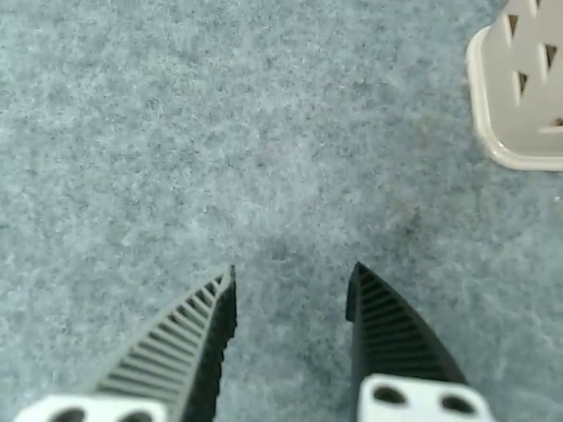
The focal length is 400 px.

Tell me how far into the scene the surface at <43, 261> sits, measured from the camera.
About 15.2 centimeters
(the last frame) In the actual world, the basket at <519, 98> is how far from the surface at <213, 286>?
About 12.1 centimeters
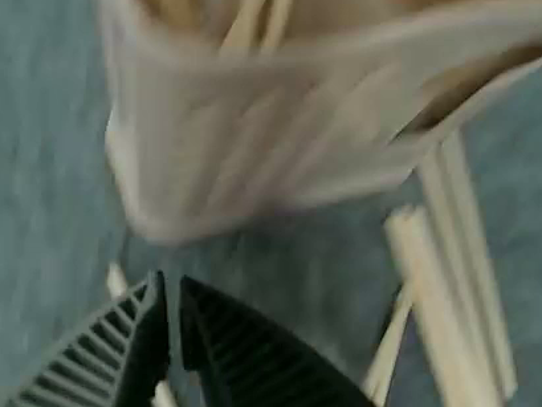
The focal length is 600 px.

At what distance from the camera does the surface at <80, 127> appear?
About 28.9 centimeters
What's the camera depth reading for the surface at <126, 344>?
About 10.4 centimeters
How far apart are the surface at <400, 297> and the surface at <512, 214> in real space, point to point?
About 7.2 centimeters
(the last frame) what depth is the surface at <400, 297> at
About 27.5 centimeters
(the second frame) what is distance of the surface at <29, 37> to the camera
About 31.2 centimeters
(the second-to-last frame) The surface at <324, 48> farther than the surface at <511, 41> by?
About 2.9 centimeters
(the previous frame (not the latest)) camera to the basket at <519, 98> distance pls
About 13.8 centimeters
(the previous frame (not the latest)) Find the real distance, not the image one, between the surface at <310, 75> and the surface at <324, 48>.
About 1.4 centimeters
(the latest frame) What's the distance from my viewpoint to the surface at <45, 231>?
About 26.4 centimeters
